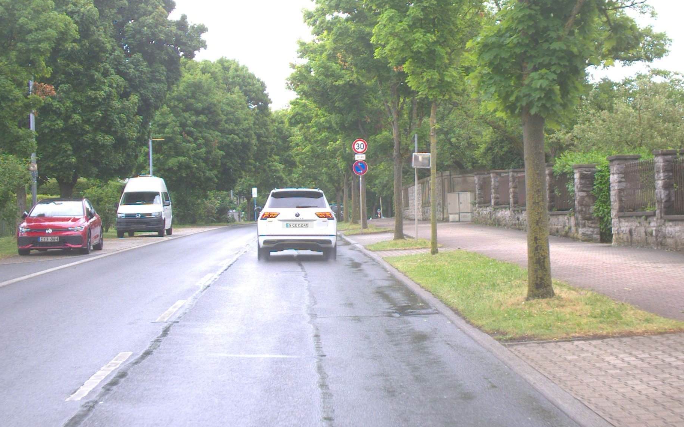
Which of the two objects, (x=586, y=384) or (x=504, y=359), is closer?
(x=586, y=384)

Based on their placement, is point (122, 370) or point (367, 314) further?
point (367, 314)

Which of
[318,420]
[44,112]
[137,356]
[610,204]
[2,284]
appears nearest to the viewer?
[318,420]

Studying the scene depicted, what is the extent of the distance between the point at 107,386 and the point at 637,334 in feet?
17.0

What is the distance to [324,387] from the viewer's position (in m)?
9.72

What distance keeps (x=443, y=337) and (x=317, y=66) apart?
4048 centimetres

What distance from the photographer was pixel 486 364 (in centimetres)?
1092

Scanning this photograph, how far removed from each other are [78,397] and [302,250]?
18.8 metres

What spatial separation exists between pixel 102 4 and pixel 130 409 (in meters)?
34.8

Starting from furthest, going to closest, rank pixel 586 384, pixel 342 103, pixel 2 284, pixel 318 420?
1. pixel 342 103
2. pixel 2 284
3. pixel 586 384
4. pixel 318 420

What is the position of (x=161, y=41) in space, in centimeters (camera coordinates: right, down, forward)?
(-741, -704, 5286)

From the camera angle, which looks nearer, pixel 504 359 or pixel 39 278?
pixel 504 359

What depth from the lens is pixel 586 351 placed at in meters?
11.2

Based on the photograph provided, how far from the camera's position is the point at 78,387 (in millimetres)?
9659

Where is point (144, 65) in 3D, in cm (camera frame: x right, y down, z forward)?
(-786, -587, 5126)

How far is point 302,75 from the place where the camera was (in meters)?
54.2

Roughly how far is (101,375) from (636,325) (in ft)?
17.0

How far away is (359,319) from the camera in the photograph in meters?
14.8

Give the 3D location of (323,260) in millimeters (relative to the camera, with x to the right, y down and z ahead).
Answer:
(-385, 980, 26741)

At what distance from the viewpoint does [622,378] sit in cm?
965

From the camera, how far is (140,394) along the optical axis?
9.40m

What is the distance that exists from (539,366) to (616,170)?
23.3 meters

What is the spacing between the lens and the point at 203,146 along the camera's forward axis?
3049 inches
